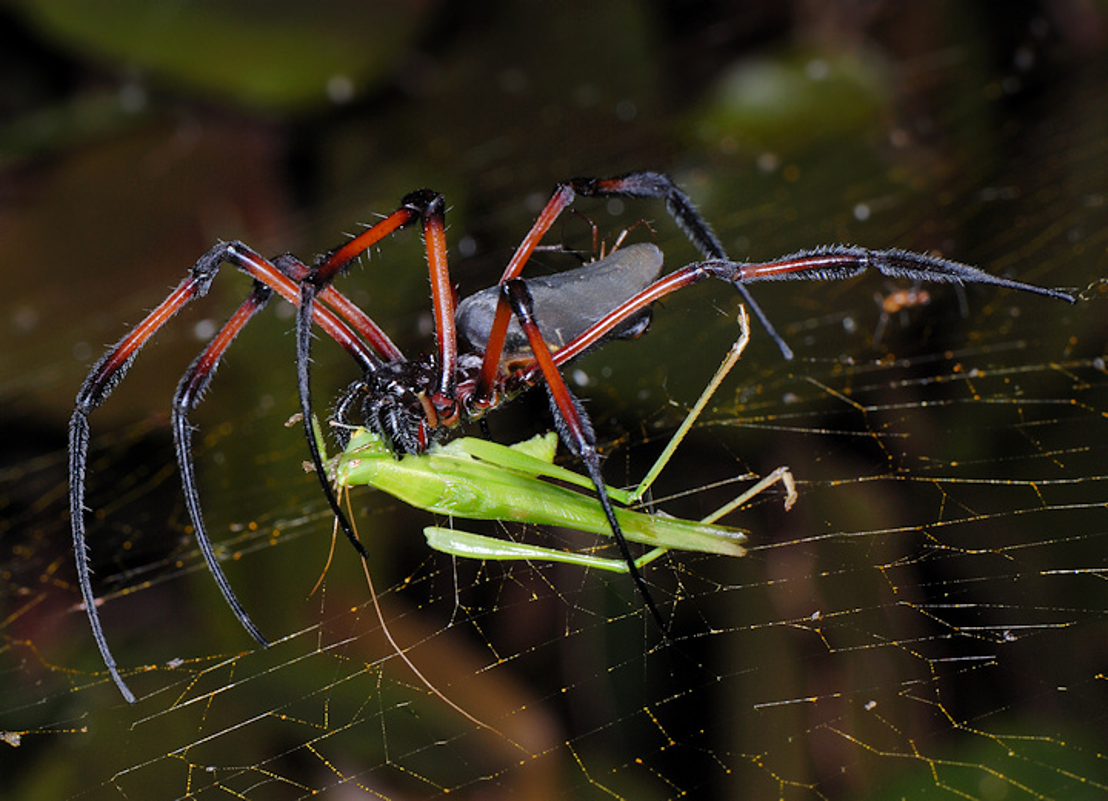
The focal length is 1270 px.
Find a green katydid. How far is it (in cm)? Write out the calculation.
Location: (540, 494)
Edges: (337, 485), (794, 498)
Size in pixels = √((794 − 337)² + (498 − 485)²) = 457 px
Real size ≈ 5.5 cm
Depth = focal length × real size ÷ size in pixels = 1270 × 5.5 ÷ 457 = 15.3 cm
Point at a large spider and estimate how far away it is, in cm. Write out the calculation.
Location: (454, 372)
Edges: (70, 442), (1070, 295)
Size in pixels = √((1070 − 70)² + (442 − 295)²) = 1011 px
Real size ≈ 12.9 cm
Depth = focal length × real size ÷ size in pixels = 1270 × 12.9 ÷ 1011 = 16.2 cm
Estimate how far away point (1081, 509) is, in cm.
13.7
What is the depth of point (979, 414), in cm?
15.9
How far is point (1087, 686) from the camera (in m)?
0.121
